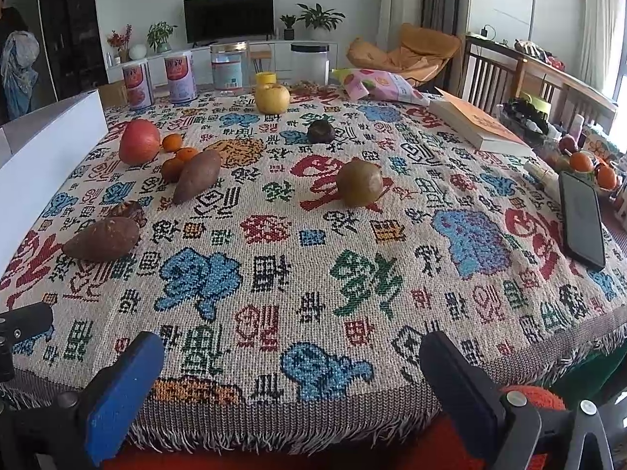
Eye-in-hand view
(1) If this photo were rotated 180 degrees, which side would the book be on, right or left?
Solution: left
(2) At a constant speed, which of the book or the round fruit @ (360, 182) would the camera reach later if heading straight for it?
Solution: the book
(3) With x increasing rightward in the image, would sorting the list [the book, the round fruit @ (360, 182)] by ascending x leave it unchanged?
Solution: no
(4) If I tell someone to run a cable straight from the camera to one object, which needs less cable, the round fruit @ (360, 182) or the book?
Solution: the round fruit
